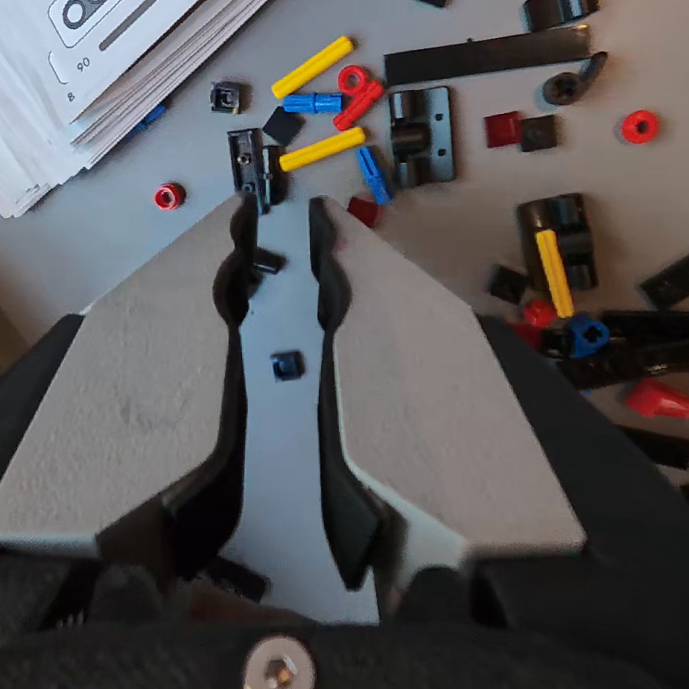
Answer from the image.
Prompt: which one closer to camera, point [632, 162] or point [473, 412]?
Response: point [473, 412]

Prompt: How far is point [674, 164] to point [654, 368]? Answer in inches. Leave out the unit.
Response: 2.0

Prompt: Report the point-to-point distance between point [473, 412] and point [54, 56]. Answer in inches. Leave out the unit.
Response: 5.2

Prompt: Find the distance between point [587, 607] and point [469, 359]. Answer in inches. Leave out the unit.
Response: 1.4

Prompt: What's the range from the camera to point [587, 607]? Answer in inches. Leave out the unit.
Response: 2.6

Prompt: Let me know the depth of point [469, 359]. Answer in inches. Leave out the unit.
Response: 3.6

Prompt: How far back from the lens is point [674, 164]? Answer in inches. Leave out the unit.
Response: 5.9

